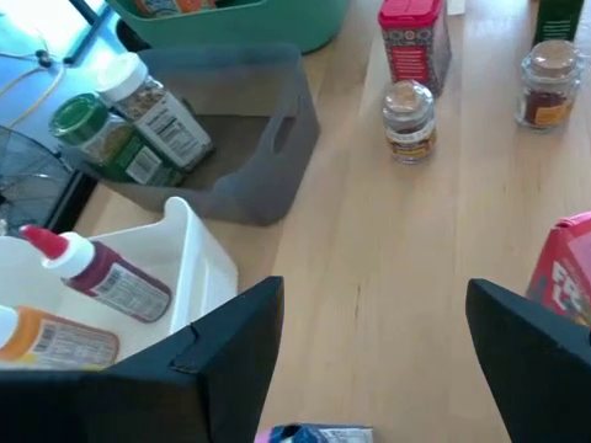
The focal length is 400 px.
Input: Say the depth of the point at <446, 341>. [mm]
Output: approx. 249 millimetres
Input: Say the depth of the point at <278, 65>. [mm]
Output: approx. 351 millimetres
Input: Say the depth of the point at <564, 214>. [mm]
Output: approx. 259 millimetres
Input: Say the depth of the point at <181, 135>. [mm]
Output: approx. 383 millimetres
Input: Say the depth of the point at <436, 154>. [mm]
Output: approx. 322 millimetres
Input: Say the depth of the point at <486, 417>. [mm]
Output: approx. 220 millimetres
